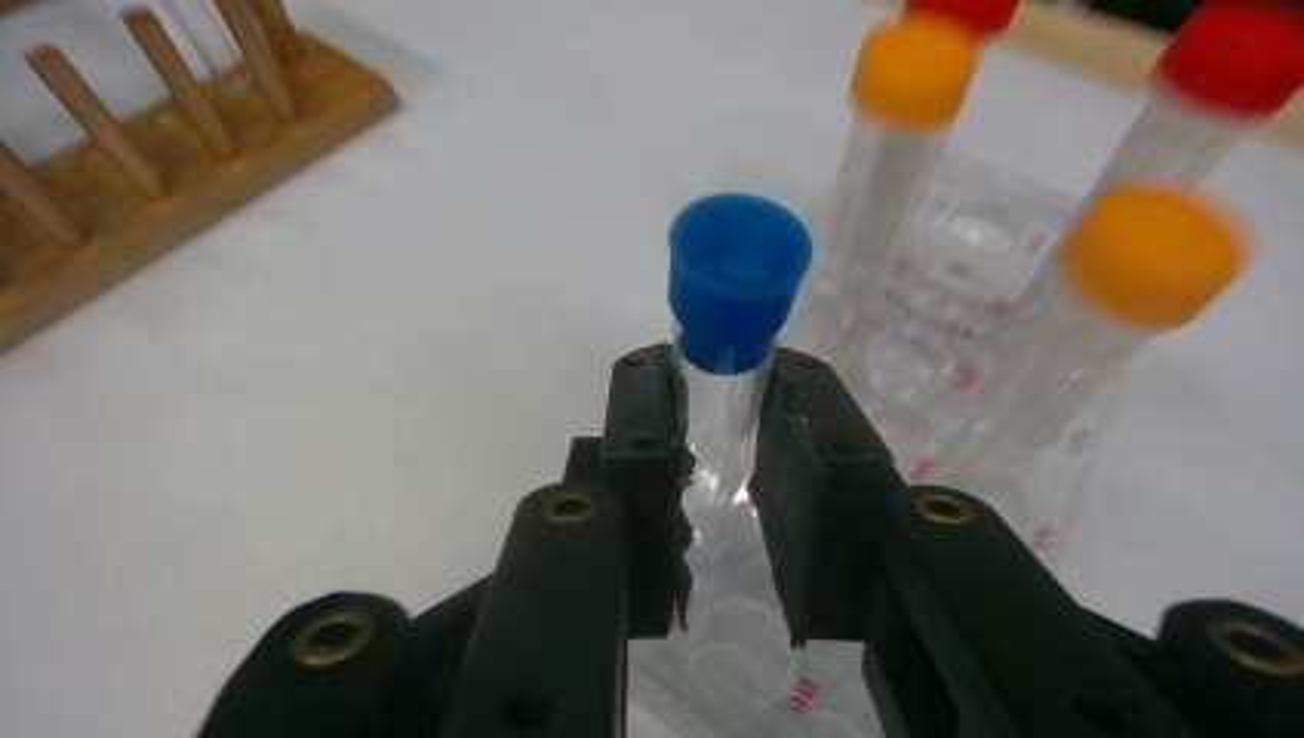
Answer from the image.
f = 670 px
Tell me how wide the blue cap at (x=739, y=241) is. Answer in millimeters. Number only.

12

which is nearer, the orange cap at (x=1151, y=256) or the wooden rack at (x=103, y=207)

orange cap

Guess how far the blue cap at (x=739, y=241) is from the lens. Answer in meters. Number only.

0.066

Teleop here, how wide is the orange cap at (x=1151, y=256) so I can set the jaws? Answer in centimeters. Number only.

2.0

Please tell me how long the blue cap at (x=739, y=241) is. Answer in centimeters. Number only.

1.9

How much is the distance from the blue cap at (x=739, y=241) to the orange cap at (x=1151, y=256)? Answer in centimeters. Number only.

6.7

